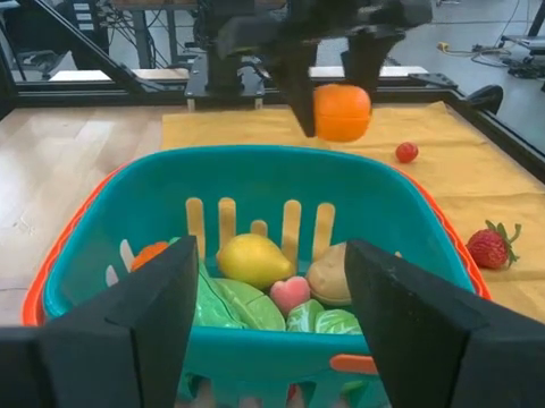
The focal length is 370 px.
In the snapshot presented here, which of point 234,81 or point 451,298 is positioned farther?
point 234,81

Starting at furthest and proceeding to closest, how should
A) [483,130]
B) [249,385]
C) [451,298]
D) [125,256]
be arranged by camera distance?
[483,130], [125,256], [249,385], [451,298]

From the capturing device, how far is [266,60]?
0.30 meters

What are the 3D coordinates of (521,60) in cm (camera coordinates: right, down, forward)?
(203.7, -118.3, 325.1)

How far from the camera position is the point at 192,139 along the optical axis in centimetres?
48.7

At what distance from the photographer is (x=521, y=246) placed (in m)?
0.36

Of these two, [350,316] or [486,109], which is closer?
[350,316]

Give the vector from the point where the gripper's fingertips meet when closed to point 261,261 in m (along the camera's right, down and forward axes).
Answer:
(-0.008, 0.025, 0.165)

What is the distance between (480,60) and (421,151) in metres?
3.42

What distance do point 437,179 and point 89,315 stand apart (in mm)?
442

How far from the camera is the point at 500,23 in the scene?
388.7 cm

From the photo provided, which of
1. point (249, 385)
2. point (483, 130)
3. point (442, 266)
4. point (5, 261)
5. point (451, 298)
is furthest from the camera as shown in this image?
point (483, 130)

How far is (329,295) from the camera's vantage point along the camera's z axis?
0.26 m

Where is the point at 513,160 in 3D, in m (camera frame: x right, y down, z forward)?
(0.295, -0.054, 0.486)

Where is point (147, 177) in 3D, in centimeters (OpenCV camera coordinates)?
(-9.4, -2.0, 26.8)

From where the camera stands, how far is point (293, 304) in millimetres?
256

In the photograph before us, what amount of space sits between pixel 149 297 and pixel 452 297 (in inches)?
2.28

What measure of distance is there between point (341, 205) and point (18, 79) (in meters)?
0.55

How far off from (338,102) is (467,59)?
3.60 meters

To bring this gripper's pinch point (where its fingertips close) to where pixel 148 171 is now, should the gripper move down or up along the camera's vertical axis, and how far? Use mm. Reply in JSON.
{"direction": "up", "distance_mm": 42}

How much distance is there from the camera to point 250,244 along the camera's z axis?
280 millimetres

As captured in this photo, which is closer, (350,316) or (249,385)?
(249,385)

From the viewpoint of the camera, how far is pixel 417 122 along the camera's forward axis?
21.95 inches

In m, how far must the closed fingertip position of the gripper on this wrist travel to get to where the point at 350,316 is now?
0.14

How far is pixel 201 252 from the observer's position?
1.005 feet

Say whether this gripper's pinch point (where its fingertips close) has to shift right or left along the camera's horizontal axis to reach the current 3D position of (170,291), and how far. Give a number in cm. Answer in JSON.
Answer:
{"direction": "left", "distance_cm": 2.2}

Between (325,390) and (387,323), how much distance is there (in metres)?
0.12
